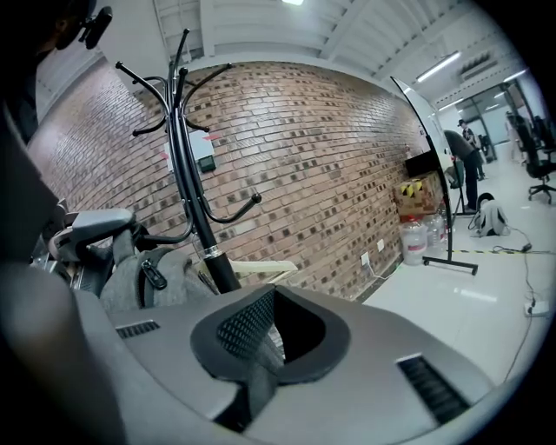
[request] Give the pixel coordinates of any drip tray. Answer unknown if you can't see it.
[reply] unknown
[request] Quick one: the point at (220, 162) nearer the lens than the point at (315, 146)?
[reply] yes
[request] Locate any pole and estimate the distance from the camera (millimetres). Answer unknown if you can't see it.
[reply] (188, 175), 233 millimeters
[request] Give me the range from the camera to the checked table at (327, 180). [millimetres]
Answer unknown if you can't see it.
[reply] unknown
